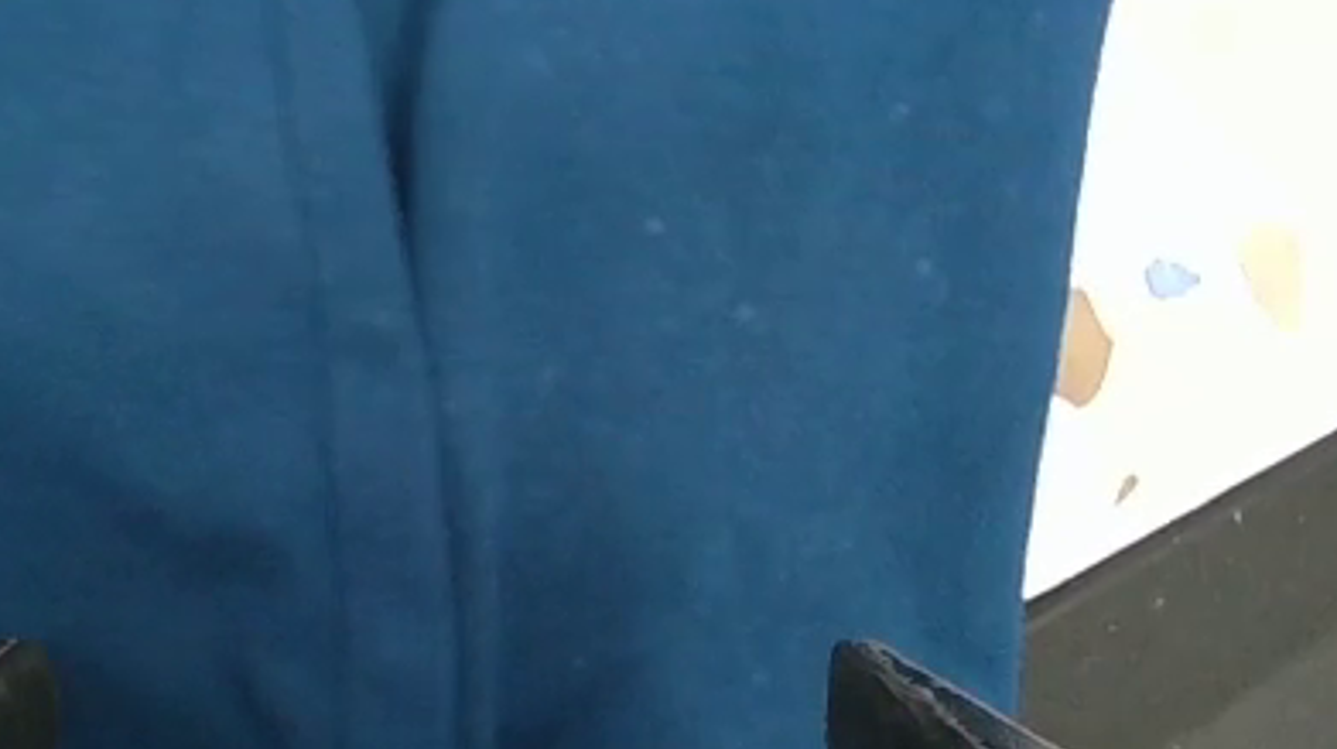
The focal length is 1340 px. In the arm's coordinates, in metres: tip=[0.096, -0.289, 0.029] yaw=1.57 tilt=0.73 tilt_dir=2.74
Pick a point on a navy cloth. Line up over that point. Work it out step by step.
Navy cloth: at (336, 176)
Where the gripper would land: (403, 639)
Offset right in the image ≈ -0.007 m
Offset up in the image ≈ 0.055 m
Image right, in the arm's axes = (cos(yaw), sin(yaw)) = (cos(1.57), sin(1.57)) = (0.001, 1.000)
Image up, in the arm's axes = (-sin(yaw), cos(yaw)) = (-1.000, 0.001)
Move = offset right * image right + offset up * image up = -0.007 * (0.001, 1.000) + 0.055 * (-1.000, 0.001) = (-0.055, -0.007) m
New position = tip + move = (0.096, -0.289) + (-0.055, -0.007) = (0.041, -0.296) m
Distance to move = sqrt((-0.055)^2 + (-0.007)^2) = 0.055 m
Already lined up (within 0.02 m)? 0.055 >= 0.02, so no
